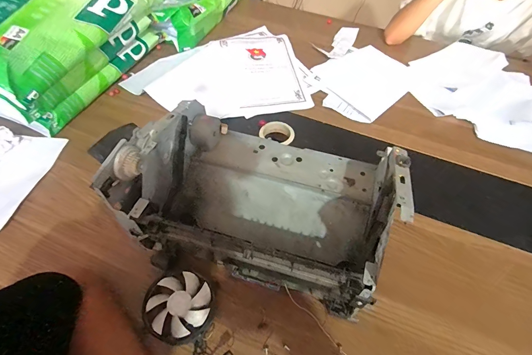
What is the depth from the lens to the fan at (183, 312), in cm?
42.0
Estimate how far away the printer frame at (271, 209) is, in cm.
41.2
